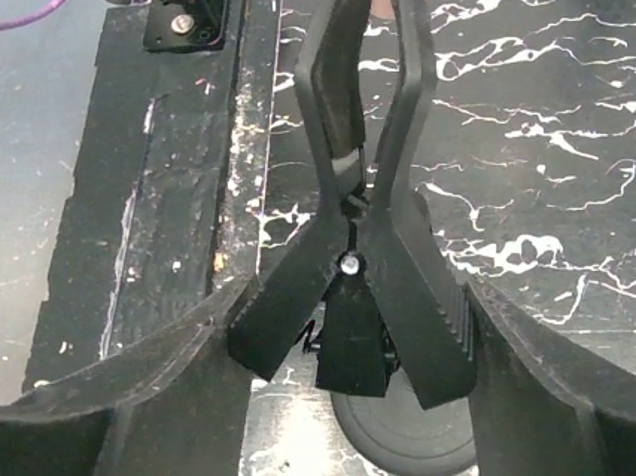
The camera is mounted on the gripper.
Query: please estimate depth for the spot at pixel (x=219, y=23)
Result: Approx. 0.490 meters
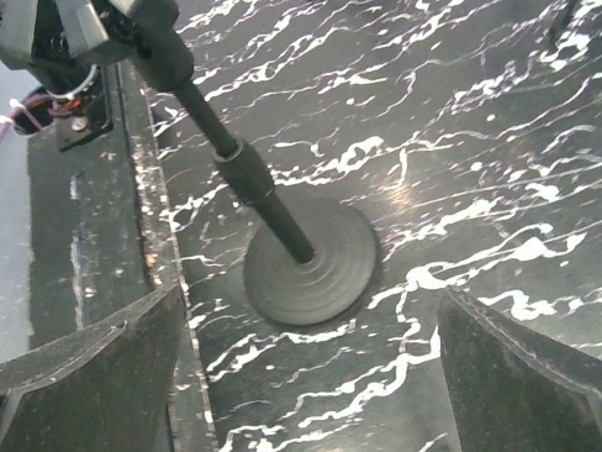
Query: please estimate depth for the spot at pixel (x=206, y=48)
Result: Approx. 0.562 meters
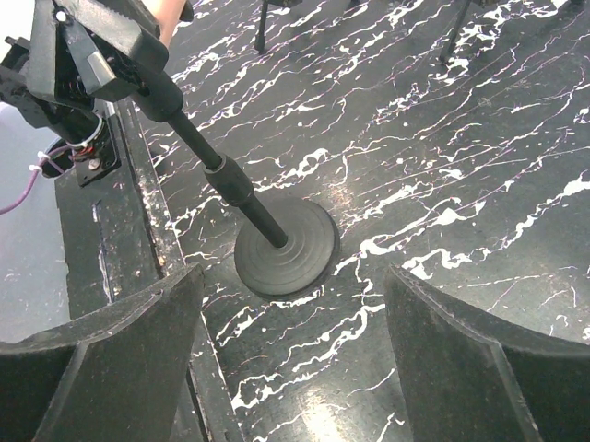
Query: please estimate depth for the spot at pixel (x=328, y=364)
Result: Approx. 0.307 meters
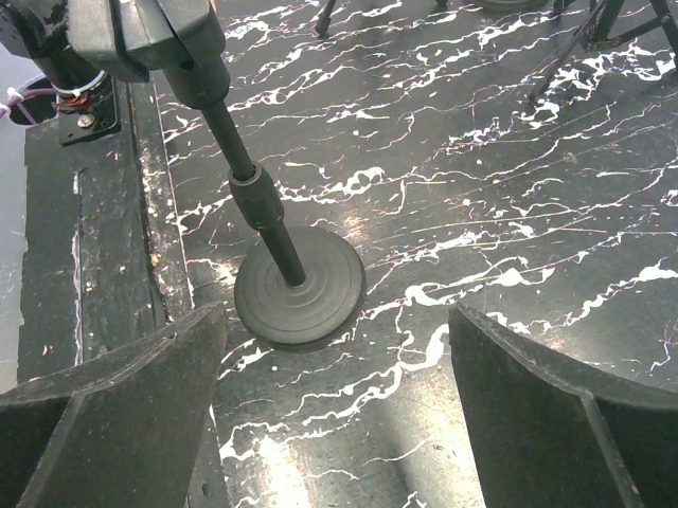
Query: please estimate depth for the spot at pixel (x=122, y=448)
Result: Approx. 0.080 meters
